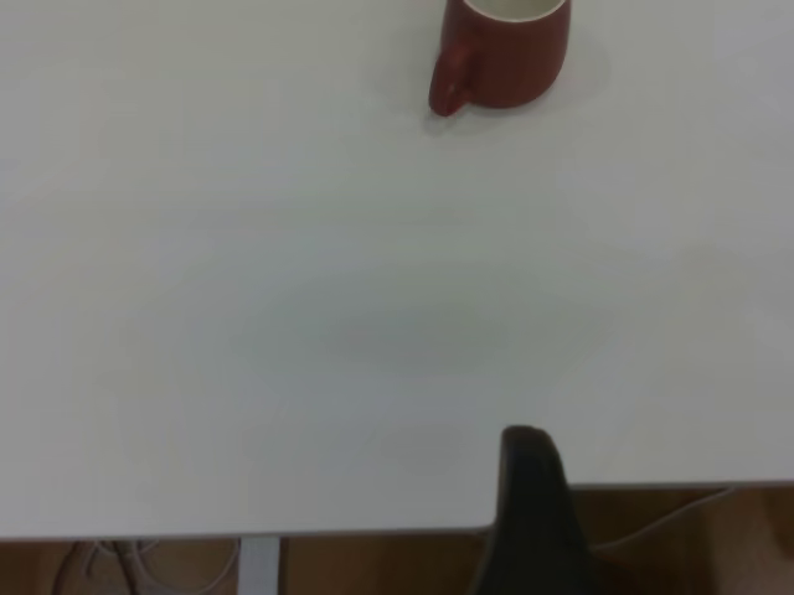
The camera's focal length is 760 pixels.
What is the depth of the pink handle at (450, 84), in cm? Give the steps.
Physical size ≈ 5.5 cm
Opposite edges: (449, 116), (453, 43)
Size in pixels = √((453 − 449)² + (116 − 43)²) = 73 px
Depth = focal length × physical size / size in pixels = 760 × 5.5 / 73 = 57.3 cm
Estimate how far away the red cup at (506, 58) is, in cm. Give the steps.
Physical size ≈ 9.2 cm
Opposite edges: (438, 58), (563, 58)
Size in pixels = 563 − 438 = 125 px
Depth = focal length × physical size / size in pixels = 760 × 9.2 / 125 = 55.9 cm
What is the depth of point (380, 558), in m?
1.313
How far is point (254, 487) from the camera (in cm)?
46.4
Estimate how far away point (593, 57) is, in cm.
60.6
